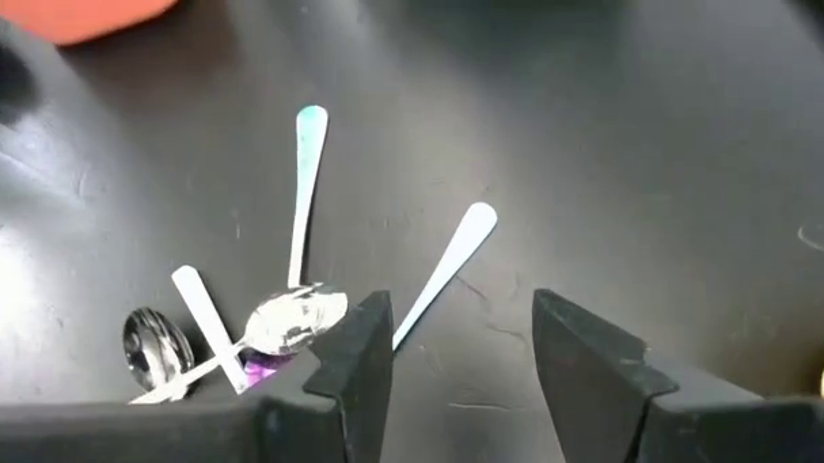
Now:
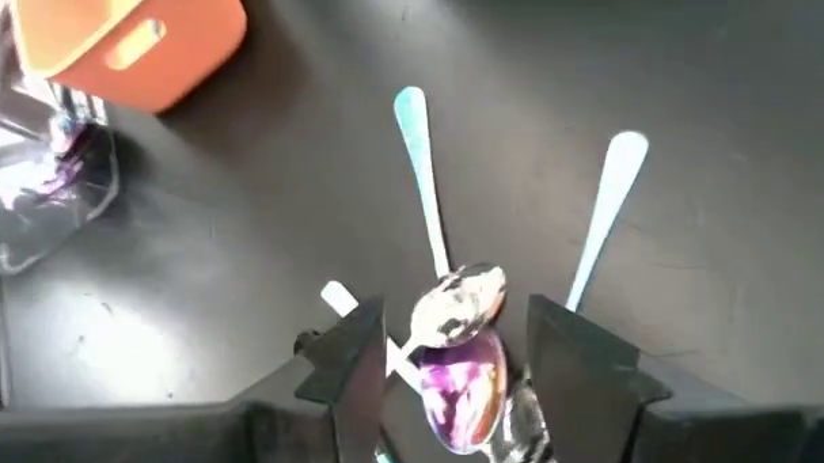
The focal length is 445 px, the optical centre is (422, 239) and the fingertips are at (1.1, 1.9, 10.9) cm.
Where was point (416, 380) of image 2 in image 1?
[237, 380]
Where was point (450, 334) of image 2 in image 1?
[288, 341]
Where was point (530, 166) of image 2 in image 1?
[399, 207]
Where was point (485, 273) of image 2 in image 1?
[336, 294]
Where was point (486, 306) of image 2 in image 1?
[327, 323]
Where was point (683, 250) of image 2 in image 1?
[498, 316]
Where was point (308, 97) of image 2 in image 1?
[230, 76]
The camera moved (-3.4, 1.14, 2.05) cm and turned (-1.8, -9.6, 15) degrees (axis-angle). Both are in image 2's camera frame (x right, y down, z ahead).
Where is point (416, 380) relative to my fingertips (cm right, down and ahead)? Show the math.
Same point in image 1: (237, 380)
Lens distortion: small
With the camera's turn undone = (237, 380) rotated by (1.8, 9.6, -15) degrees = (358, 390)
Parallax in x = 358 − 416 = -58 px
Pixels from centre = 358 − 422 = -64 px
Depth = (focal length × move right − pixels from centre × move ahead) ÷ parallax = (445 × (-3.4) − (-64) × 2.05) ÷ (-58) = (-1513 − (-131.2)) ÷ (-58) = -1381.8 ÷ (-58) = 23.8 cm
Right of the camera = (x − centre x) × depth ÷ focal length = (416 − 422) × 23.8 ÷ 445 = -0.3 cm
Down from the camera = (y − centre y) × depth ÷ focal length = (380 − 239) × 23.8 ÷ 445 = 7.5 cm
From the fingertips = (right, down, depth) − fingertips = (-0.3, 7.5, 23.8) − (1.1, 1.9, 10.9) = (-1.4, 5.6, 12.9) cm
Would the fingertips close on that exact spot? no
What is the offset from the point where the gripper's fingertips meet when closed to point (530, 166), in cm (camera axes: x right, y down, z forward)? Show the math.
Same point in image 1: (399, 207)
Lens distortion: small
With the camera's turn undone = (399, 207) rotated by (1.8, 9.6, -15) degrees = (464, 190)
Parallax in x = 464 − 530 = -66 px
Pixels from centre = 464 − 422 = 42 px
Depth = (focal length × move right − pixels from centre × move ahead) ÷ parallax = (445 × (-3.4) − 42 × 2.05) ÷ (-66) = (-1513 − 86.1) ÷ (-66) = -1599.1 ÷ (-66) = 24.2 cm
Right of the camera = (x − centre x) × depth ÷ focal length = (530 − 422) × 24.2 ÷ 445 = 5.9 cm
Down from the camera = (y − centre y) × depth ÷ focal length = (166 − 239) × 24.2 ÷ 445 = -4.0 cm
From the fingertips = (right, down, depth) − fingertips = (5.9, -4.0, 24.2) − (1.1, 1.9, 10.9) = (4.8, -5.9, 13.3) cm
Would the fingertips close on that exact spot? no
